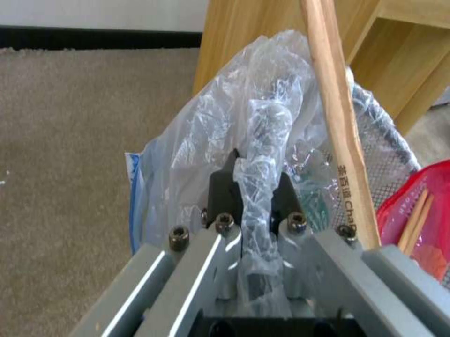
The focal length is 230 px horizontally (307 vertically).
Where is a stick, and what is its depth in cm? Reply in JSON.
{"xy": [335, 116], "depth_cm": 12.0}
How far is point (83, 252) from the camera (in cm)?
40.1
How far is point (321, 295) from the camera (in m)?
0.084
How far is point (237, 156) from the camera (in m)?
0.135
